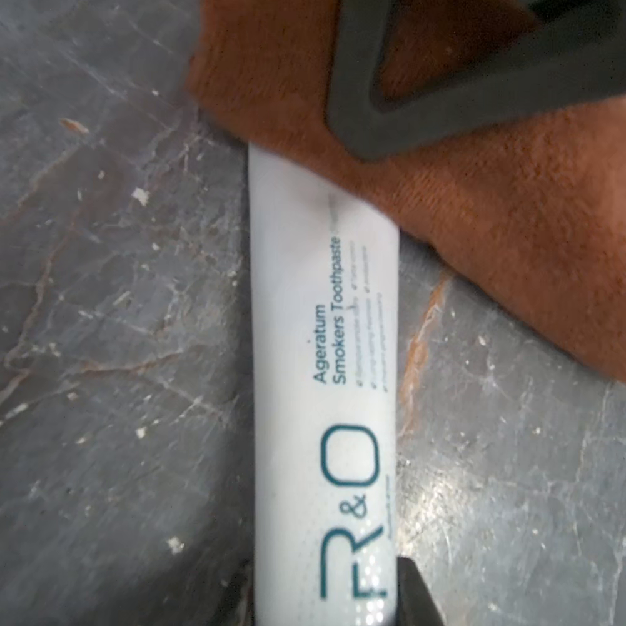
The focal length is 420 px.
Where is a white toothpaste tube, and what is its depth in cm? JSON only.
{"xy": [324, 239], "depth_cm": 10.2}
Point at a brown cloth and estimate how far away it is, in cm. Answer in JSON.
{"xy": [557, 205], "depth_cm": 10.0}
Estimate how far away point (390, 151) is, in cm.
10.2
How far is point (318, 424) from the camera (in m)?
0.08
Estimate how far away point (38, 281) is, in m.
0.10
